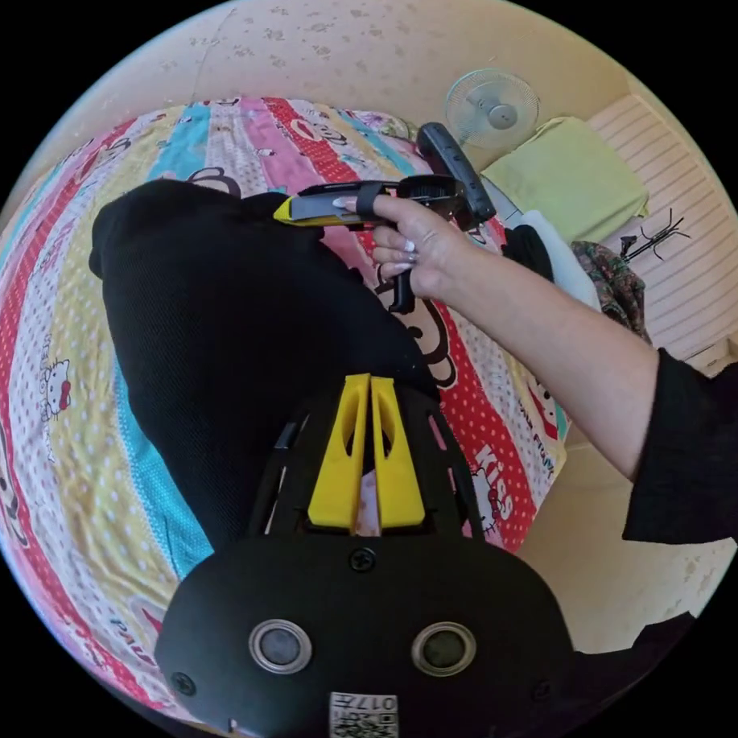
How far away from the viewer does point (539, 472) sit, in cm?
Answer:
33 cm
How far away from the viewer does point (504, 538) sit, in cm?
Answer:
24 cm
How far away from the viewer does point (321, 501) sit, in cm?
Answer:
6 cm
How far away from the viewer does point (498, 438) sit, in cm?
Answer:
32 cm
How far away from the viewer does point (442, 361) sit, in cm?
Answer:
33 cm
How far away from the viewer does point (473, 455) sit, in cm?
Answer:
28 cm
From where this photo was taken, how far away is point (494, 402), in cm?
Answer:
35 cm
